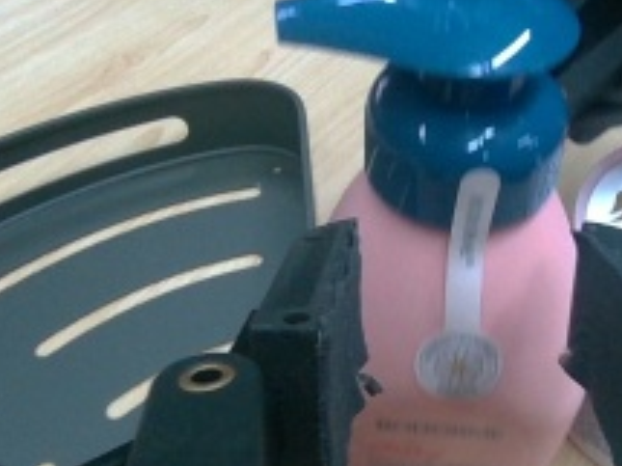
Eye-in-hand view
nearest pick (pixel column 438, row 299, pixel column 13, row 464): pixel column 438, row 299
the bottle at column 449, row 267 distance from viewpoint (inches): 5.1
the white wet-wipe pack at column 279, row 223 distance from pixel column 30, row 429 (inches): not in frame
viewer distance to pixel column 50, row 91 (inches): 14.1
